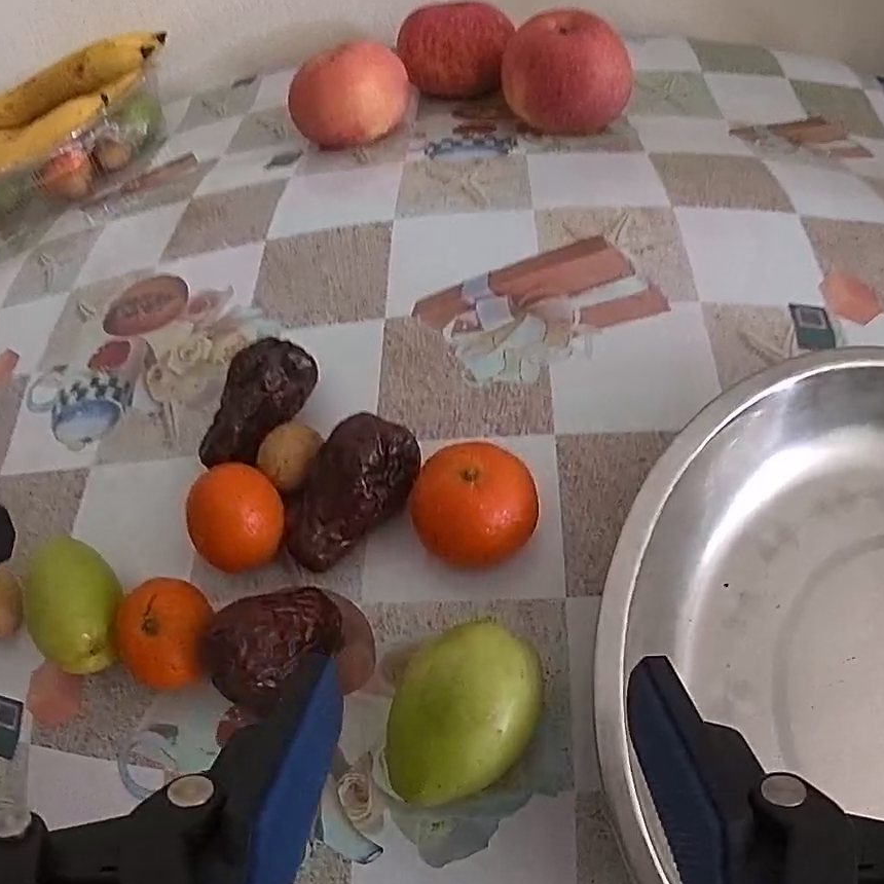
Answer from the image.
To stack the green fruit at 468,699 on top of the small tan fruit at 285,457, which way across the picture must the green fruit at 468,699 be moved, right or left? left
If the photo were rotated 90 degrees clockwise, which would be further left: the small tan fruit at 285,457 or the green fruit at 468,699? the green fruit
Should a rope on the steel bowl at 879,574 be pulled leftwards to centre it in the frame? yes
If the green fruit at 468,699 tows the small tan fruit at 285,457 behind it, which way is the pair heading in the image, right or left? right
